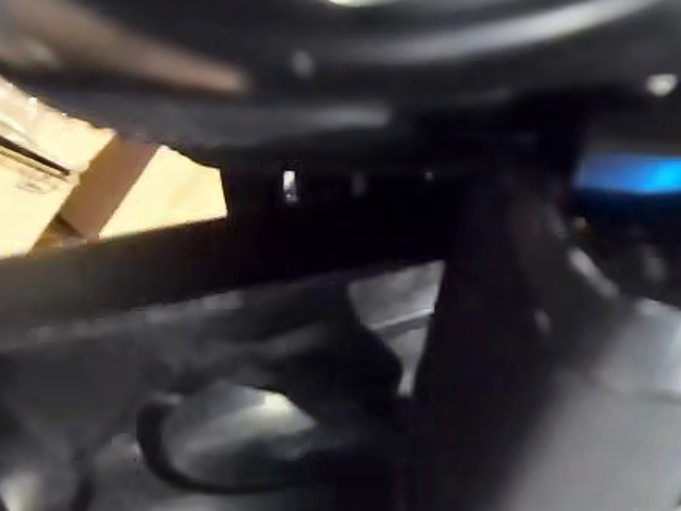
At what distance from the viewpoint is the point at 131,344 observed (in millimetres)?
123

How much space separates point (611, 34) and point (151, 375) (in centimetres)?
12.6

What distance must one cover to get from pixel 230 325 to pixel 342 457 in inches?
2.37

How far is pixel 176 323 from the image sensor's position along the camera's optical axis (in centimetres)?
12.1

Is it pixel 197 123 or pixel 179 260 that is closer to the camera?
pixel 197 123

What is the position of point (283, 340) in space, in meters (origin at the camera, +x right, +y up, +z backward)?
(-0.016, -0.024, -0.131)

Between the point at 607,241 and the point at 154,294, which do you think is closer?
the point at 607,241

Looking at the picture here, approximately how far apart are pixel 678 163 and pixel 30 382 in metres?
0.147

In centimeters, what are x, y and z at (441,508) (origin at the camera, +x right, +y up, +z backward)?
(1.7, -4.2, -7.6)

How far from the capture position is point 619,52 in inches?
1.83

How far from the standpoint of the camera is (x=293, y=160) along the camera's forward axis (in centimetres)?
6.7

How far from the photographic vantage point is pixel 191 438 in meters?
0.138

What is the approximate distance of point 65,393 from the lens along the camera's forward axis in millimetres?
128

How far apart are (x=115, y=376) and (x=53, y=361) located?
0.015m

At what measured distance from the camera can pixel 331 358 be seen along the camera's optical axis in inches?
5.33

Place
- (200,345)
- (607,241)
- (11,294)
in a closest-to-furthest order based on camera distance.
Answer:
(607,241) < (11,294) < (200,345)

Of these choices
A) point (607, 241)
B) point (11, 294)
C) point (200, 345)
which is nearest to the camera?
point (607, 241)

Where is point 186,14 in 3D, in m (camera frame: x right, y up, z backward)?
(-0.015, 0.023, -0.046)

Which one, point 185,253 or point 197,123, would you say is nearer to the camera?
point 197,123

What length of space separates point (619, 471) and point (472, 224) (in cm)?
3.5

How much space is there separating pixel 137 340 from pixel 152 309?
4.3 cm

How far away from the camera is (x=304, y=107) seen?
53mm

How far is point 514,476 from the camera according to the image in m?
0.061
